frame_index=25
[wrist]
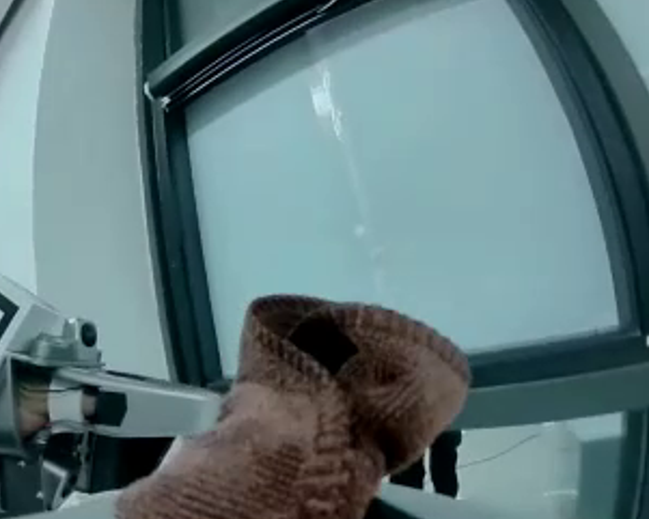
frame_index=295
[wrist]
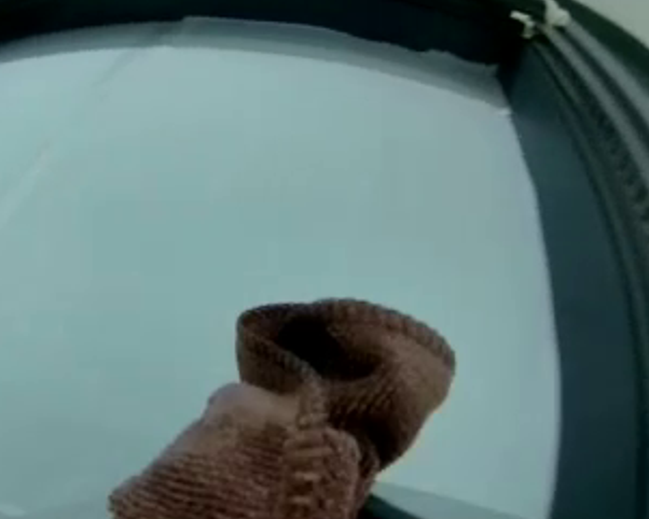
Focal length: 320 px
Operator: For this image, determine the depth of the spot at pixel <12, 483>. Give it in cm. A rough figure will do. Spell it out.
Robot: nine centimetres
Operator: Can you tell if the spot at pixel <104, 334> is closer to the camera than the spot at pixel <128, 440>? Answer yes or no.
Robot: no
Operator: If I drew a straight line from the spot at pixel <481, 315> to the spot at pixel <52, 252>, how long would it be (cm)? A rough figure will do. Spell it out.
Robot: twenty-seven centimetres
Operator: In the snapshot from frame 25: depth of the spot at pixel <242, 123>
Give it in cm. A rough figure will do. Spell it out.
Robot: seventy-seven centimetres
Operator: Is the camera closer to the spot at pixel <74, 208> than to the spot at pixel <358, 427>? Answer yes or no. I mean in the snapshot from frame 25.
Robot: no
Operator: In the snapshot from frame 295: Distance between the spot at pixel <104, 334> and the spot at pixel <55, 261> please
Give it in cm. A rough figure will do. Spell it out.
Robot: seven centimetres
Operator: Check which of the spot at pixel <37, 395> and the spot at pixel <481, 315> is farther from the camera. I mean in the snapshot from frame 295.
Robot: the spot at pixel <481, 315>
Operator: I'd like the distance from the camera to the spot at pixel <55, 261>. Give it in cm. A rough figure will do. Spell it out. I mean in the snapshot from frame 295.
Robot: sixteen centimetres
